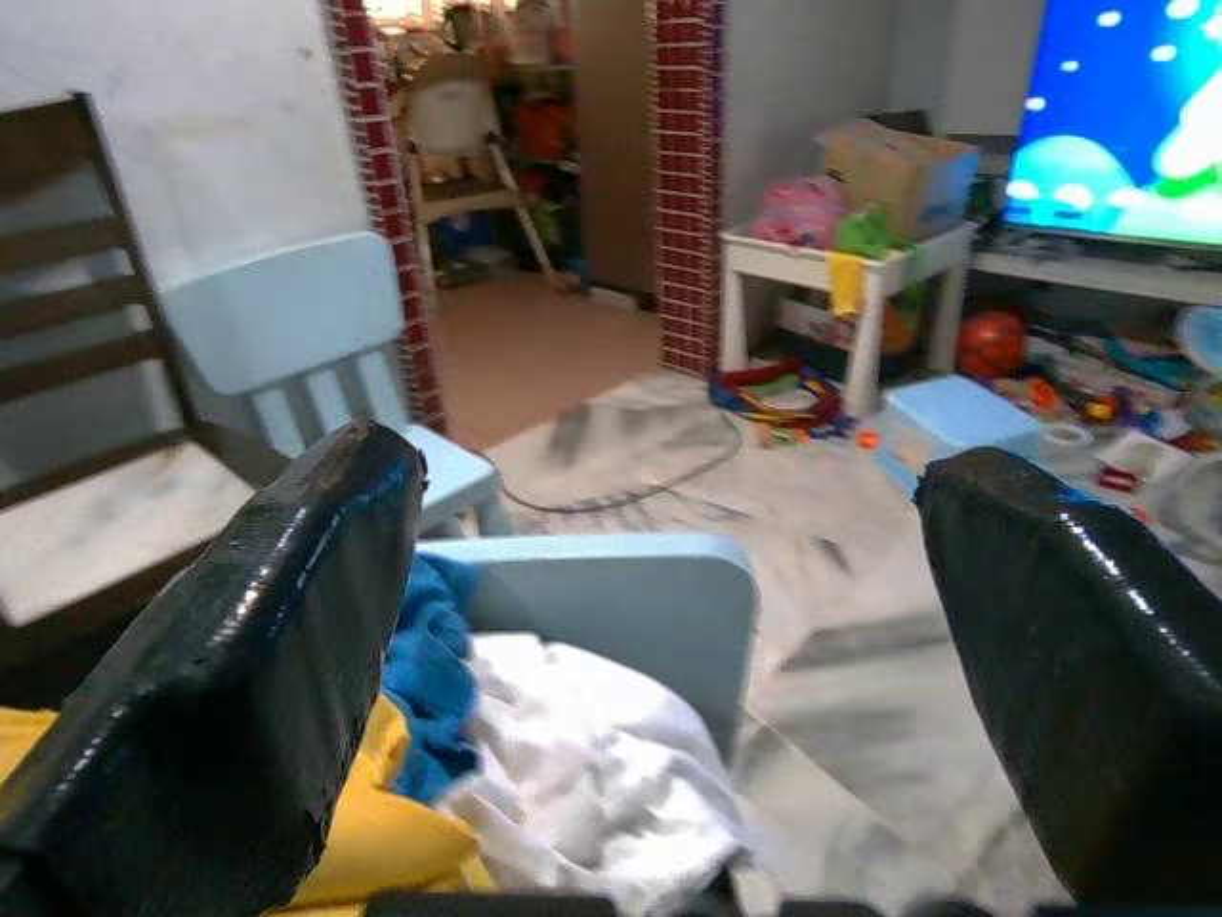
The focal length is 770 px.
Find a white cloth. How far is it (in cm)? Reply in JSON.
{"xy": [596, 793], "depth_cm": 33.8}
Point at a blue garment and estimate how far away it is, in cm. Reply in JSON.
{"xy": [426, 677], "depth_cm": 36.2}
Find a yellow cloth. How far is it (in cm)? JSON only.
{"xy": [388, 841], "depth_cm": 24.4}
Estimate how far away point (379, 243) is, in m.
1.284
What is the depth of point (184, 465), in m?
1.025
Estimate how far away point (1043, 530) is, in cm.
7.4
